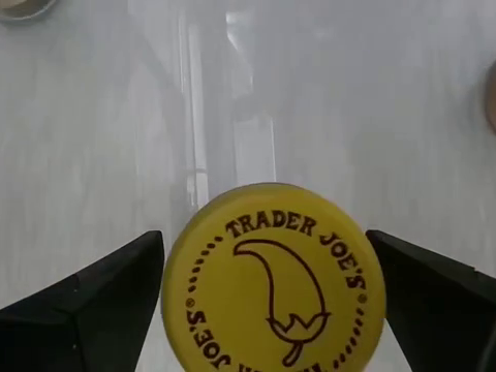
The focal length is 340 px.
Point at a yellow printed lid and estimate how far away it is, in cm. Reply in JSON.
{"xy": [274, 290], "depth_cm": 6.9}
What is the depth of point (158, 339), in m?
0.177
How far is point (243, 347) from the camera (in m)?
0.067
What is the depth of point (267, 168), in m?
0.183
